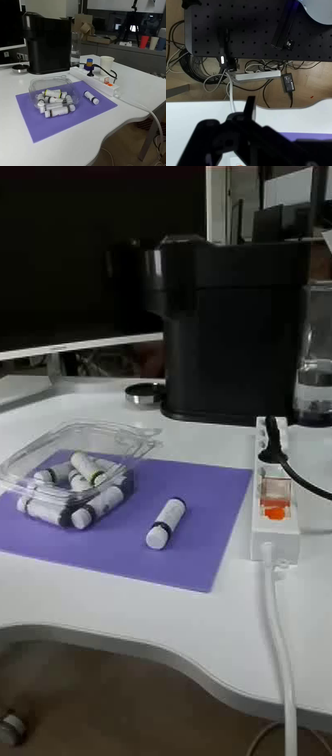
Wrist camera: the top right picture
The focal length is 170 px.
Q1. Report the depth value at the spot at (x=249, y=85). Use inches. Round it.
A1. 48in.

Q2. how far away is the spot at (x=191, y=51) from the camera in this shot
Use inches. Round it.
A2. 18in.

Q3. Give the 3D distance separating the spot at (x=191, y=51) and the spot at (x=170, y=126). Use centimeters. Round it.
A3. 24cm.

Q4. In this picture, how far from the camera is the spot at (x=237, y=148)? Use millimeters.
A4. 118mm.

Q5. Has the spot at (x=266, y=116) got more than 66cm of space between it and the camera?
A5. No.

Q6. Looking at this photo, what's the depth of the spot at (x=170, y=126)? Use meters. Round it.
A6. 0.53m.

